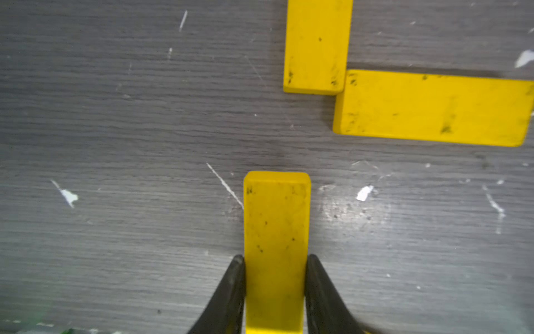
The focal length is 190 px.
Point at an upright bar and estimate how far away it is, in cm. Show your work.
Position in the image: (317, 46)
Endpoints: (285, 44), (348, 48)
Span in pixels = √((348 - 285)² + (48 - 44)²) = 63 px
Real span ≈ 2.8 cm
Depth = focal length · real span / span in pixels = 190 · 2.8 / 63 = 8.4 cm
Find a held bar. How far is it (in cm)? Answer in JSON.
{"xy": [276, 220], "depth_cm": 7.8}
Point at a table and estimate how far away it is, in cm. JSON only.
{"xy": [115, 145], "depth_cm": 11.2}
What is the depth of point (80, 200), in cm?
11.8
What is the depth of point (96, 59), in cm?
10.4
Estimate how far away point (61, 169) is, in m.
0.115
